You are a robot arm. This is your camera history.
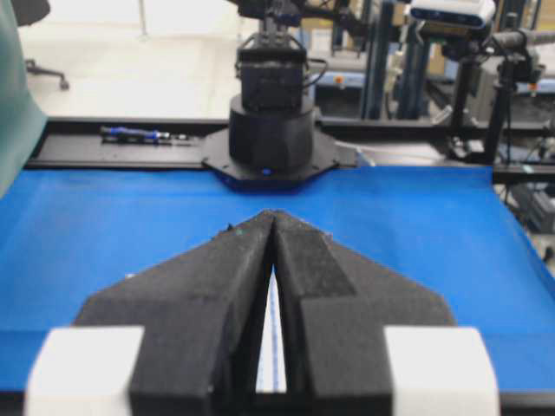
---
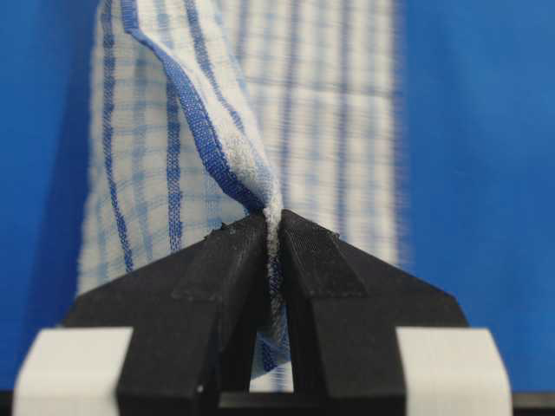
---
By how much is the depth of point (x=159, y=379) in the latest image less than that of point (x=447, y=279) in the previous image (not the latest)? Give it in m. 0.05 m.
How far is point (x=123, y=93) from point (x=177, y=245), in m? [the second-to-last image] About 3.08 m.
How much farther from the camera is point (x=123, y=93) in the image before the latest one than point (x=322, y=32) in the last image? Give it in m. 3.26 m.
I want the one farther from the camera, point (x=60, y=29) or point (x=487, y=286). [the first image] Point (x=60, y=29).
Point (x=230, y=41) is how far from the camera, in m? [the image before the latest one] About 4.68 m.
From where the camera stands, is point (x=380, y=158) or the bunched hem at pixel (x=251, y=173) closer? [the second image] The bunched hem at pixel (x=251, y=173).
